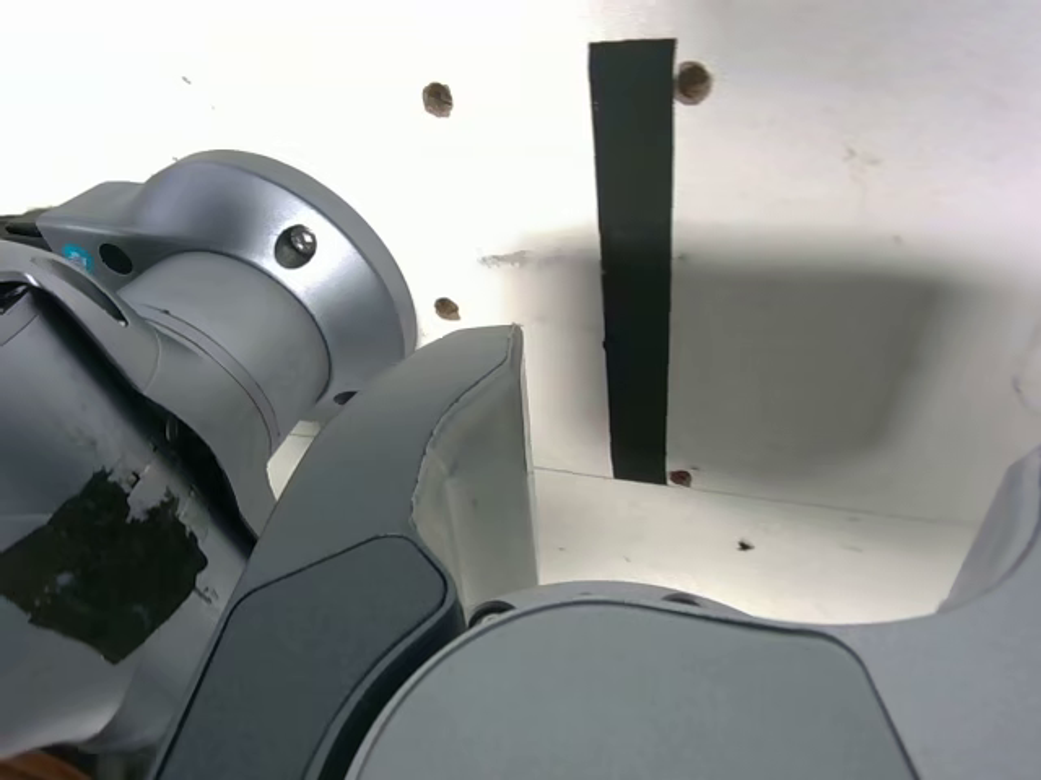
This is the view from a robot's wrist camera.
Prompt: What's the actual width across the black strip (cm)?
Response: 2.0

